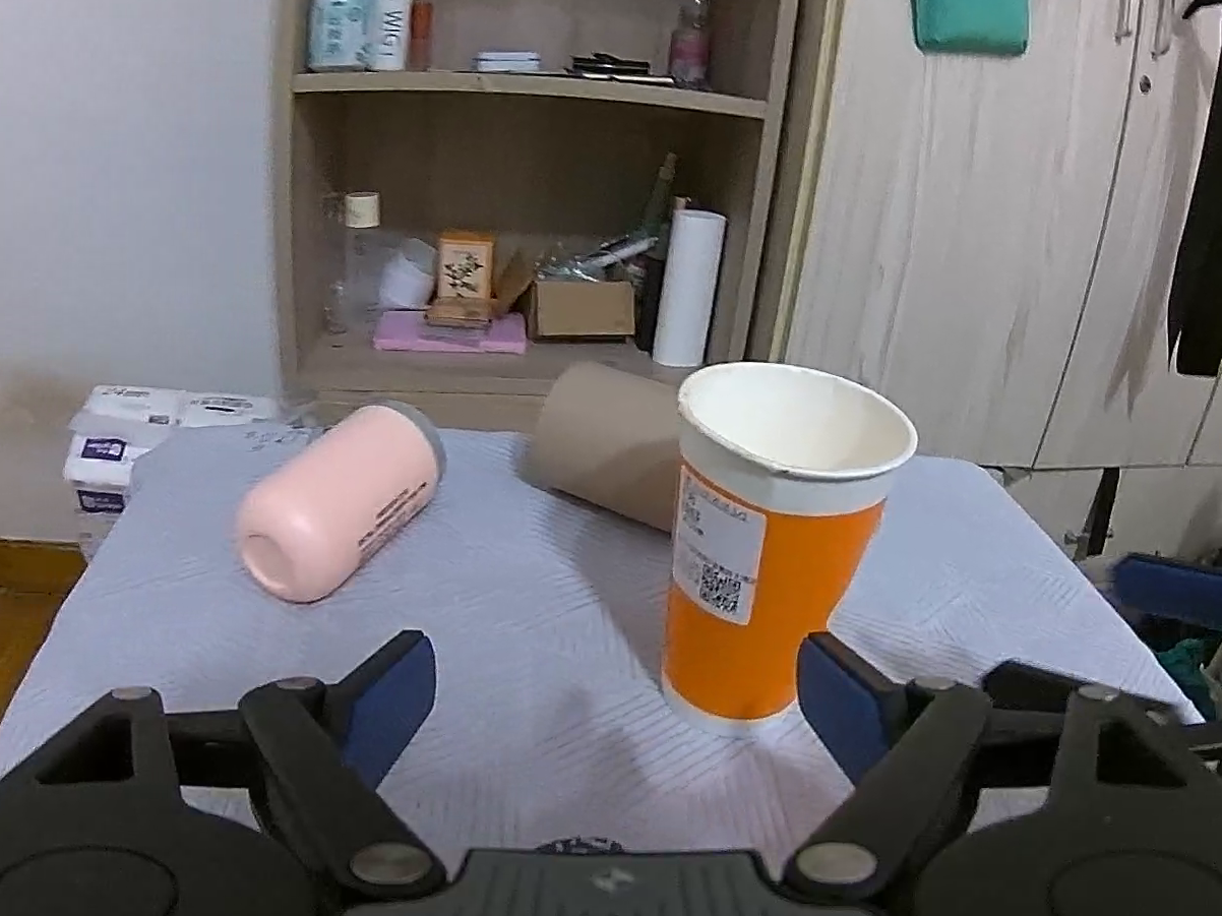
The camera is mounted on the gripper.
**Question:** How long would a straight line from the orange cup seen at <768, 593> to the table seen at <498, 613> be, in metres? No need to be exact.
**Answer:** 0.15 metres

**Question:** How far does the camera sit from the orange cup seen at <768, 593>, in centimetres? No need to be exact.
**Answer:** 25 centimetres

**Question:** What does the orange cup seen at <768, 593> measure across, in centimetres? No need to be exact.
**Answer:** 7 centimetres

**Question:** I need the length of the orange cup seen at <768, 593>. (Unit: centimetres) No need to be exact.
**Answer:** 14 centimetres

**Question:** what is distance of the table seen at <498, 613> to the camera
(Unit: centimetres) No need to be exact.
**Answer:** 35 centimetres

